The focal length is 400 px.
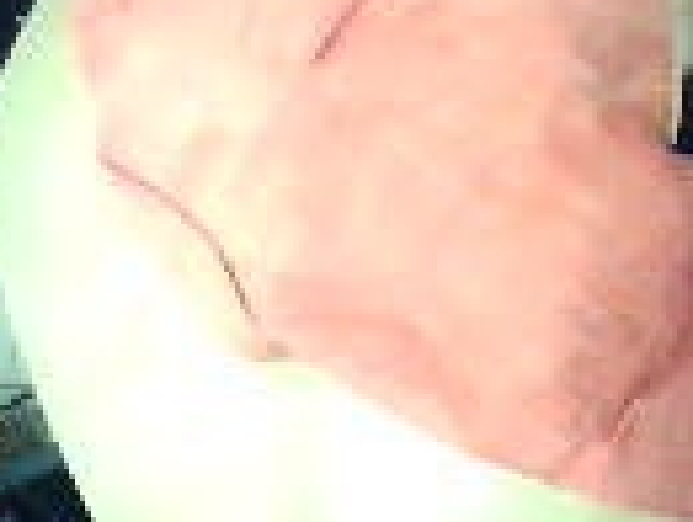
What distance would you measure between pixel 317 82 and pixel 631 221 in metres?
0.11

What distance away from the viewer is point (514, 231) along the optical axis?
0.354ft

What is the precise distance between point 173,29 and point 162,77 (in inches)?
1.02

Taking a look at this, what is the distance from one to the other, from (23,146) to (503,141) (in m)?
0.43

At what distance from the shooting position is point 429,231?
12.4cm

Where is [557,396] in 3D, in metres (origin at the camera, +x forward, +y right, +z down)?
(0.106, 0.062, 0.035)

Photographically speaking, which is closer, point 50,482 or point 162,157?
point 162,157

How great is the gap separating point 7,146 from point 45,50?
11.7 centimetres

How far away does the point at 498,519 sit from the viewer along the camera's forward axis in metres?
0.15

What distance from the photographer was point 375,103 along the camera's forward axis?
12.8 cm

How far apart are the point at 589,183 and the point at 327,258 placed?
0.278ft

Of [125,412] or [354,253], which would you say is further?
[125,412]

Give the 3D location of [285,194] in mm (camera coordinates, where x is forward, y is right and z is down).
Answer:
(153, -22, -26)

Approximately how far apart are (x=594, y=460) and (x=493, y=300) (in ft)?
0.18

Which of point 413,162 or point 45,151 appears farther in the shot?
point 45,151

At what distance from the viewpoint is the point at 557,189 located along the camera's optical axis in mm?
103

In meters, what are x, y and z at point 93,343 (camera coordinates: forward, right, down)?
(0.274, -0.201, 0.056)

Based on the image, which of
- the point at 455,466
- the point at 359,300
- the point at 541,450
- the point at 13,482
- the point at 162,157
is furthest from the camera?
the point at 13,482

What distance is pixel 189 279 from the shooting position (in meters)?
0.17

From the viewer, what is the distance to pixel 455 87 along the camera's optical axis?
10.7 cm

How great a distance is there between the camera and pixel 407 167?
0.12 m

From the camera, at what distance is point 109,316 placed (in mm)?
263

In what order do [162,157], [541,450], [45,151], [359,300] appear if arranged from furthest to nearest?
[45,151]
[162,157]
[359,300]
[541,450]
